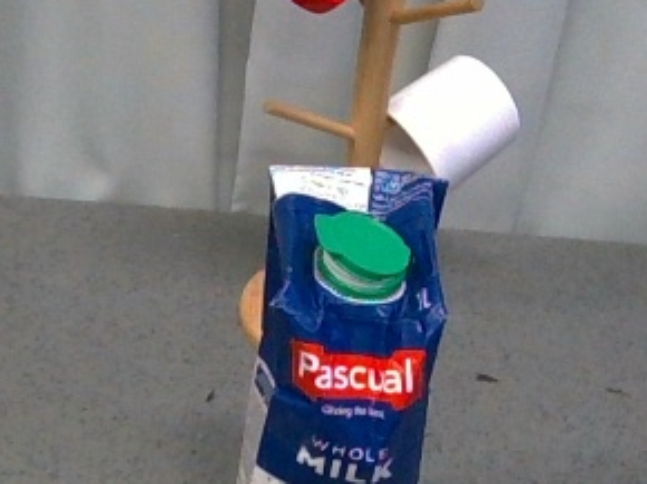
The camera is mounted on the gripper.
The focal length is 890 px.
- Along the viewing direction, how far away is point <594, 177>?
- 72.1 centimeters
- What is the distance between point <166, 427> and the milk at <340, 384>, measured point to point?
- 22.2 centimeters
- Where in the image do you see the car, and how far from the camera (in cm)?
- I don't see any car in this image.
